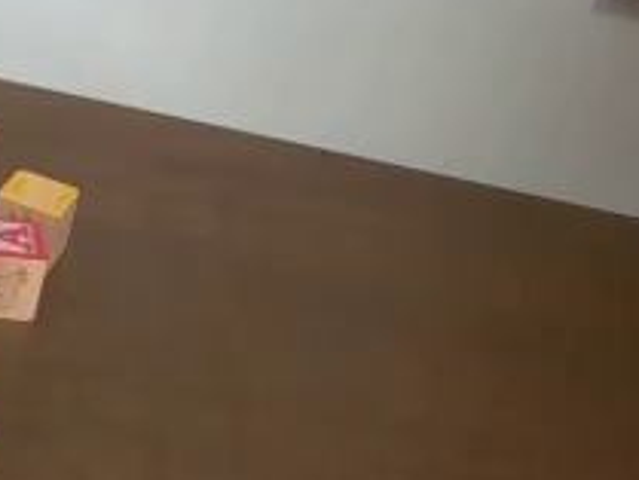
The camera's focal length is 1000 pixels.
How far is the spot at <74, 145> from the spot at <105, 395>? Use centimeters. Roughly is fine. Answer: 21
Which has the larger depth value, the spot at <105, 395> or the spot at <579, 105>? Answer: spot at <579, 105>
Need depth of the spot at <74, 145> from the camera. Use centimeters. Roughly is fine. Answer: 55
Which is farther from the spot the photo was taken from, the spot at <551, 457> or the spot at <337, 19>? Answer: spot at <337, 19>
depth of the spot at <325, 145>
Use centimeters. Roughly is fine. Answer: 66
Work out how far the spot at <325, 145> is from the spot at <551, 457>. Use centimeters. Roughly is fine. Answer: 27
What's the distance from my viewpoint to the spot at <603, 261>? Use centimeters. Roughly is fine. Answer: 65
